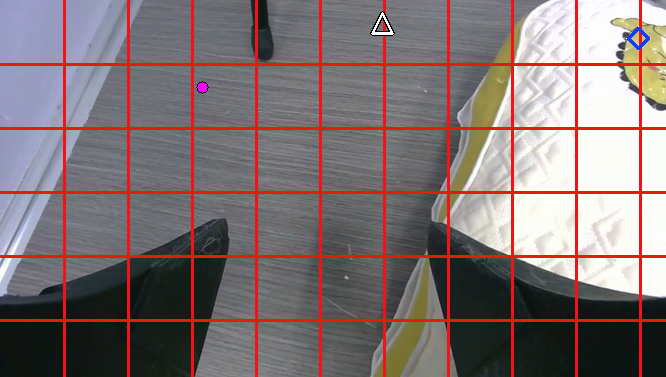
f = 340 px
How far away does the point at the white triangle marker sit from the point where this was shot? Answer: The camera is 303mm from the point at the white triangle marker.
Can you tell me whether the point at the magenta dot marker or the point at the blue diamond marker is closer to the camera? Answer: The point at the blue diamond marker, by the look of it.
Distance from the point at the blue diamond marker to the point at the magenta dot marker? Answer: Roughly 296mm.
